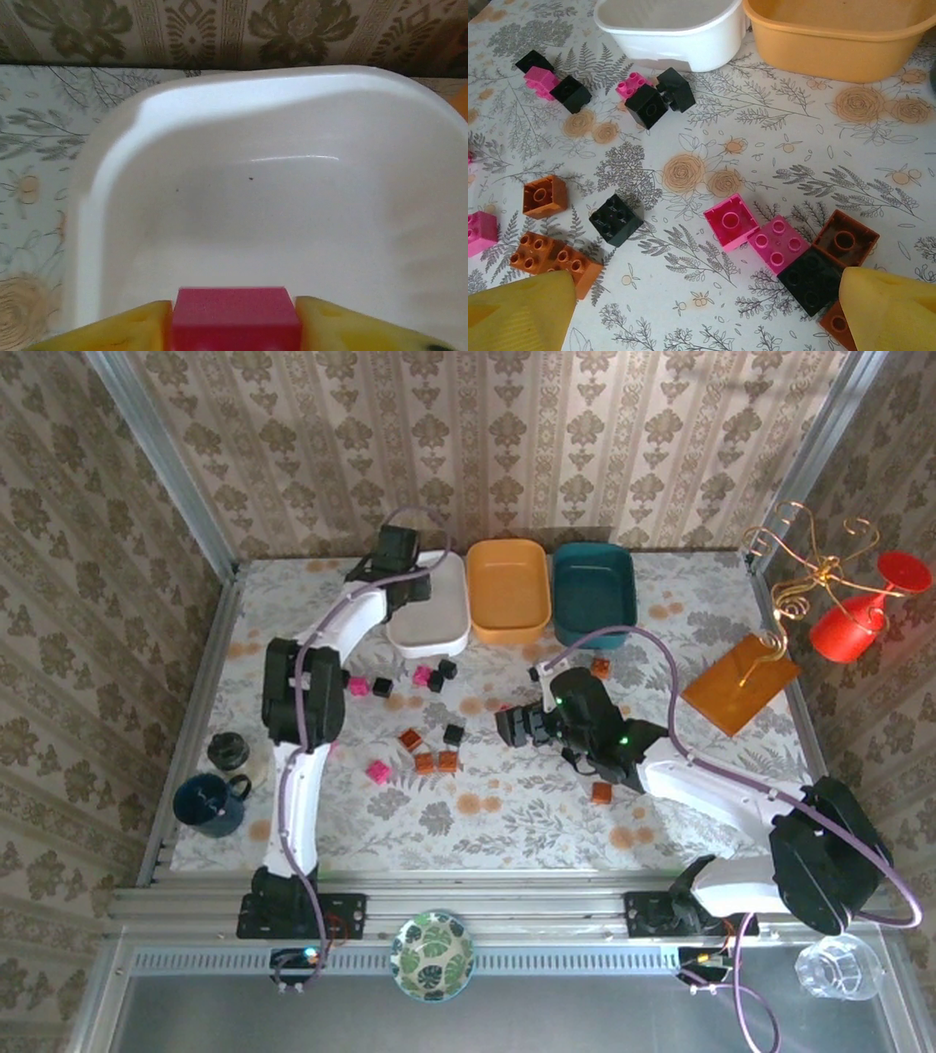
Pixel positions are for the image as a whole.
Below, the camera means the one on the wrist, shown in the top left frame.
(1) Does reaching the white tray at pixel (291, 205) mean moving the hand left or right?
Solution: Pretty sure it's right.
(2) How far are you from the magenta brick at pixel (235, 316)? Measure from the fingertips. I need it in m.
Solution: Close to 0.01 m.
